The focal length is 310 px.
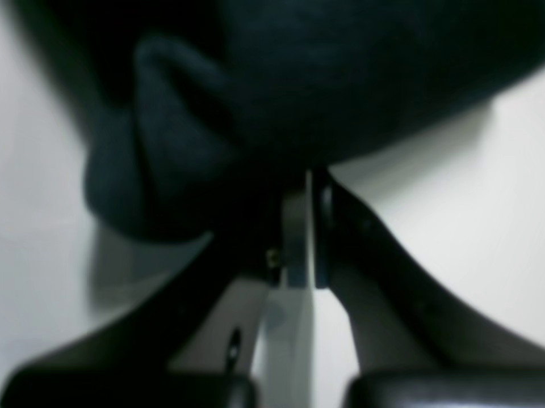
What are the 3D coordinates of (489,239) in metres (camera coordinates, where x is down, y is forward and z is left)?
(0.016, 0.132, -0.099)

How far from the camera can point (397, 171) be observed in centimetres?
12.4

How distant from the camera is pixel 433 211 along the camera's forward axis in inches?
5.00

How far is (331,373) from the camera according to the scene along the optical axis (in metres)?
0.125

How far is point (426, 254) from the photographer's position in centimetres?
12.8

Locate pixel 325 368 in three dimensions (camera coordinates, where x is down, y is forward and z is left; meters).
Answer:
(0.067, 0.125, -0.022)

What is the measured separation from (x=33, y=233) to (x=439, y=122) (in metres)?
0.153

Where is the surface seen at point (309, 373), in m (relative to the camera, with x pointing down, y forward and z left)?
(0.068, 0.124, -0.015)

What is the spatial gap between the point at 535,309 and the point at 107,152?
195mm

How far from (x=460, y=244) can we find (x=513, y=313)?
0.047 metres

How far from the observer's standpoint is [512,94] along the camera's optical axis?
129mm

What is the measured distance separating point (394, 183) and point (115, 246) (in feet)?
0.349

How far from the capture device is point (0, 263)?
0.107m

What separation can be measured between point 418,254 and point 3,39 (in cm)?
16.3

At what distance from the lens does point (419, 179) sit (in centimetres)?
12.5

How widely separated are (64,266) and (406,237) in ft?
0.413

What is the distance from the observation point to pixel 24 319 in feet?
0.358

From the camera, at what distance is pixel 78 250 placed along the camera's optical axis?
11.0 centimetres
